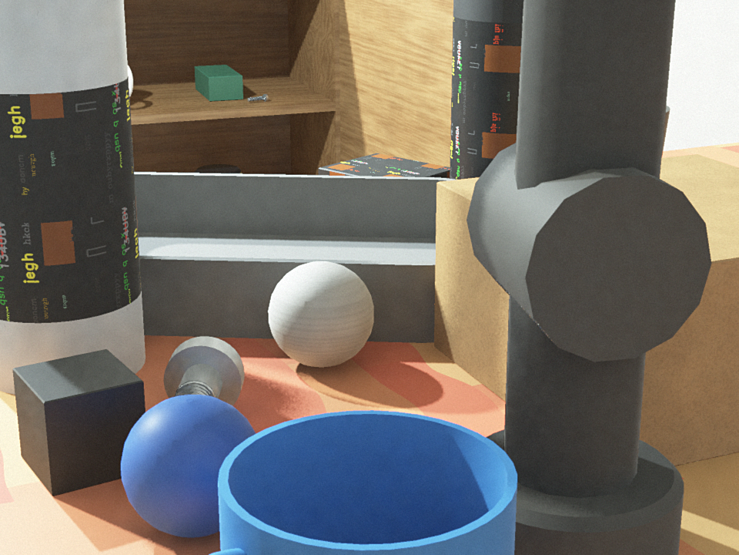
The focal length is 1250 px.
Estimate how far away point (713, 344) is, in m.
0.551
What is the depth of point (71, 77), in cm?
59.4
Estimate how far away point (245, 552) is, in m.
0.361
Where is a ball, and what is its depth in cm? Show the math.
Position in the image: (321, 314)
Opposite edges: (321, 261), (321, 366)
Size in the image = 366 − 261 = 105 px
True size ≈ 5.5 cm
Distance from the camera = focal length × true size ÷ size in the image = 1250 × 5.5 ÷ 105 = 65.5 cm
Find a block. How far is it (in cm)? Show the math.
Position in the image: (76, 418)
Opposite edges: (70, 357), (95, 484)
Size in the image = √((95 − 70)² + (484 − 357)²) = 129 px
True size ≈ 6.0 cm
Distance from the camera = focal length × true size ÷ size in the image = 1250 × 6.0 ÷ 129 = 58.1 cm
